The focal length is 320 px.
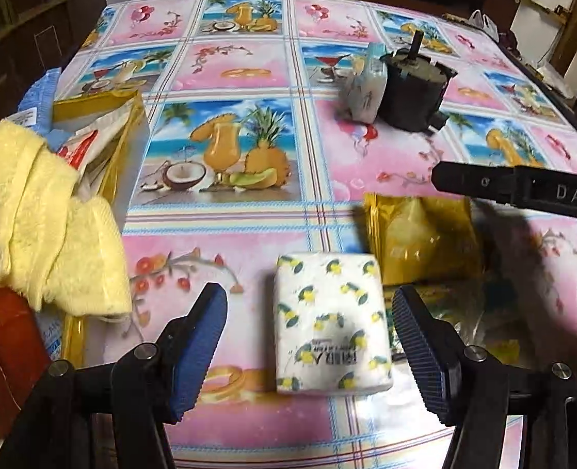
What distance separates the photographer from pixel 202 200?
0.699 ft

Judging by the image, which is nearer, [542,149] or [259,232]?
[259,232]

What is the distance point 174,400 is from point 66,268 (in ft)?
0.29

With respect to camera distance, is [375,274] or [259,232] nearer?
[375,274]

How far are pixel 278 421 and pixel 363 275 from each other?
88 millimetres

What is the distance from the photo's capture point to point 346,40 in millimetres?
386

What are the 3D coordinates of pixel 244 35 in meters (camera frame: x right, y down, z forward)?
(-0.064, -0.271, 0.373)

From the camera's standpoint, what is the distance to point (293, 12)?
411 mm

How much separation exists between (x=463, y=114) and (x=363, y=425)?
0.33 meters

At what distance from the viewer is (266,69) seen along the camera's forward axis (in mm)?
317

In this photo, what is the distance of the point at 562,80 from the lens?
4.669 ft

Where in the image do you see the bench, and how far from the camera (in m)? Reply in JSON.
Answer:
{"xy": [260, 207], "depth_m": 0.213}

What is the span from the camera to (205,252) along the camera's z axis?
191 mm

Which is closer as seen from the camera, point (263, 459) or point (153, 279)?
point (263, 459)

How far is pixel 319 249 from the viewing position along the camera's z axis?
0.20 m

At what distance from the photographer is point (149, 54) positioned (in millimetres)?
339

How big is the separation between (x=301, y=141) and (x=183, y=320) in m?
0.19

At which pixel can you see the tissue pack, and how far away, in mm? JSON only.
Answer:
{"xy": [332, 323], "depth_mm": 146}

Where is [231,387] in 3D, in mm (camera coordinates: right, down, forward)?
(-30, 78, 148)
